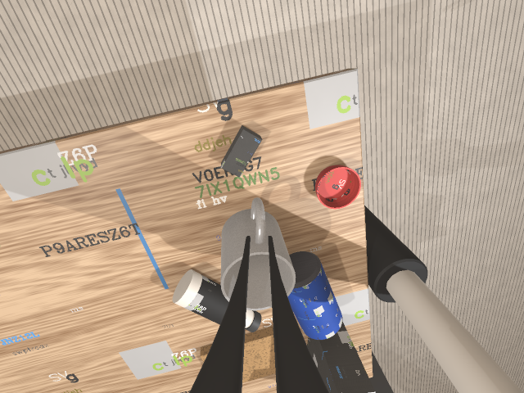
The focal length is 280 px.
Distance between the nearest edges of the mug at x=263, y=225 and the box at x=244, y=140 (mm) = 30
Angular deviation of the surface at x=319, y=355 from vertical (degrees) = 0
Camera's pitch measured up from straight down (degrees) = 26
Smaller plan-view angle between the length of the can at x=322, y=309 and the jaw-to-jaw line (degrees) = 67
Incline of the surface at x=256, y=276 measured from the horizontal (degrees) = 90
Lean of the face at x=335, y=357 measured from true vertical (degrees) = 0
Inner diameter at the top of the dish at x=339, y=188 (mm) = 54
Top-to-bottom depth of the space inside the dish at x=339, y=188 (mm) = 19
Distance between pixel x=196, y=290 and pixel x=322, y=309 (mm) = 173
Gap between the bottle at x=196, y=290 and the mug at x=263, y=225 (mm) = 43
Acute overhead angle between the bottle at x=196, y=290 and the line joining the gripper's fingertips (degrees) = 41
